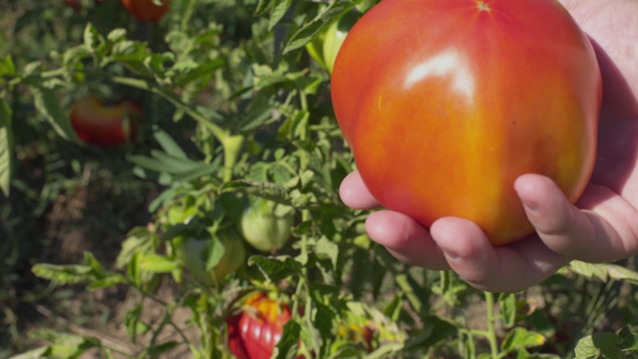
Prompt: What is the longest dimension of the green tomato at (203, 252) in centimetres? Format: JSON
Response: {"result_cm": 7.2}

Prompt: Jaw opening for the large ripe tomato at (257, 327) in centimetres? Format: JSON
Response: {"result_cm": 8.8}

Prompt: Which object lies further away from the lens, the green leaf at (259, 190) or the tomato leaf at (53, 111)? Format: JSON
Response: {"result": "tomato leaf"}

